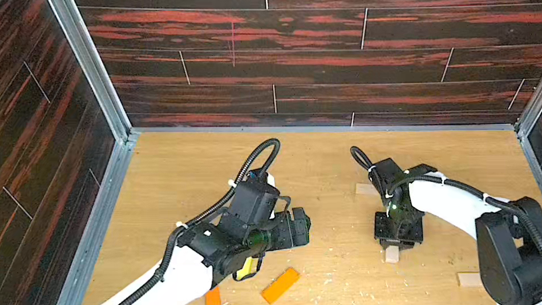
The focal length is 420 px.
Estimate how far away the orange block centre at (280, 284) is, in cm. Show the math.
Edge pixels: (264, 297), (296, 270)
Real size ≈ 9.1 cm
Apparent size = √((296 - 264)² + (297 - 270)²) = 42 px
Distance = focal length × real size / apparent size = 420 × 9.1 / 42 = 91.0 cm
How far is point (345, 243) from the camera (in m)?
0.99
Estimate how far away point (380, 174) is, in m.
0.84
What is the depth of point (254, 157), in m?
0.62
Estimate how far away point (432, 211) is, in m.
0.69
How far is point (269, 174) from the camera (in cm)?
76.1
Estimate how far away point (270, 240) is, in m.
0.69
